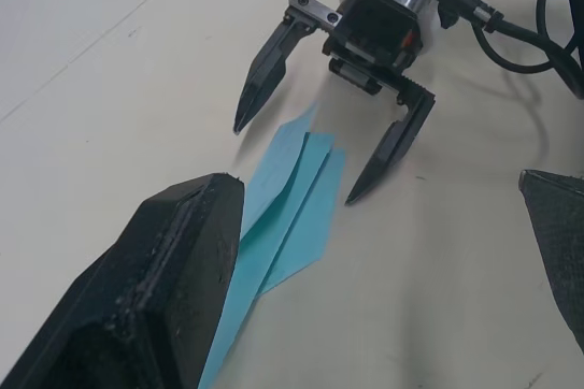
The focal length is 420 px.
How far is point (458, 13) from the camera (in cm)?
18.8
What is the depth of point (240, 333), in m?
0.188
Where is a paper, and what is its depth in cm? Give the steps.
Position in the image: (303, 246)
Endpoints: (296, 219), (328, 236)
Apparent size = sqrt((328 - 296)^2 + (236 - 219)^2) = 36 px
Physical size ≈ 2.0 cm
Depth = focal length * physical size / apparent size = 420 * 2.0 / 36 = 23.3 cm
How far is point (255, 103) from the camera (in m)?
0.246
